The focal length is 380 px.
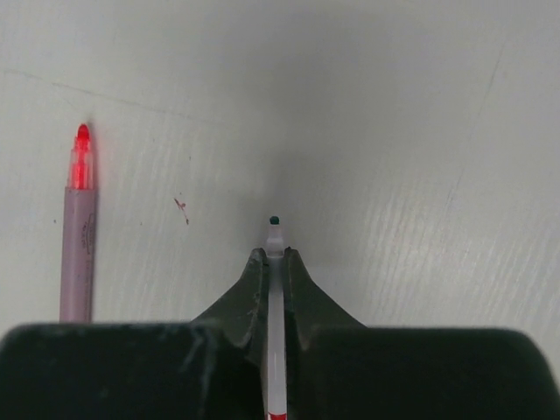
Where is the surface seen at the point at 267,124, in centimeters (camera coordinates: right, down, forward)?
(-0.5, -3.3, 14.9)

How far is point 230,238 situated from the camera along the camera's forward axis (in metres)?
0.156

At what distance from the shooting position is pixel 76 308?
0.527ft

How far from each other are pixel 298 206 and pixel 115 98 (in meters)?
0.086

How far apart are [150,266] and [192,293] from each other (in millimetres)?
21

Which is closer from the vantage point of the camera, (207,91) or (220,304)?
(220,304)

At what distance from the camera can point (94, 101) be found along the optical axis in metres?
0.155

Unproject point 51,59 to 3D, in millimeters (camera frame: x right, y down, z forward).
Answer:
(-94, -62, 155)

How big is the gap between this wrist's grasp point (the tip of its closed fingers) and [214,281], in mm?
31

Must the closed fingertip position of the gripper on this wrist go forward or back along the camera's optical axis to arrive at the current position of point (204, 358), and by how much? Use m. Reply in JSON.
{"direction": "back", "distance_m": 0.116}

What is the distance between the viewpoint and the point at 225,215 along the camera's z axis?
0.509ft

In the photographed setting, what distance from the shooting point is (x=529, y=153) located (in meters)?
0.140

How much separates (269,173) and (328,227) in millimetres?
32

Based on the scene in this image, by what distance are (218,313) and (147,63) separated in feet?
0.369

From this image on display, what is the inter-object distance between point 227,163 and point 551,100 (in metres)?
0.124

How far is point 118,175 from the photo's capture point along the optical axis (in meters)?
0.158

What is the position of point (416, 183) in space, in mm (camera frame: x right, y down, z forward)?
(53, -10, 146)

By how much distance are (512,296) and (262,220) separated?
103mm

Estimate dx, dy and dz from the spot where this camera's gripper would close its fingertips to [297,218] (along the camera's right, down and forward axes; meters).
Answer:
(0.007, -0.016, 0.003)

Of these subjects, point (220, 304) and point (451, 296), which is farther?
point (451, 296)

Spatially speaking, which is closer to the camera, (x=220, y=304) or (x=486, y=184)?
(x=220, y=304)

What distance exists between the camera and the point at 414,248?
5.87 inches

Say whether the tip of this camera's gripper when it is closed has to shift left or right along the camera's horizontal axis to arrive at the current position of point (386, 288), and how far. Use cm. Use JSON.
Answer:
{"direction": "right", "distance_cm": 4.4}

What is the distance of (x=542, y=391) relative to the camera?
0.102 ft

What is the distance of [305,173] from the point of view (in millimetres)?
150
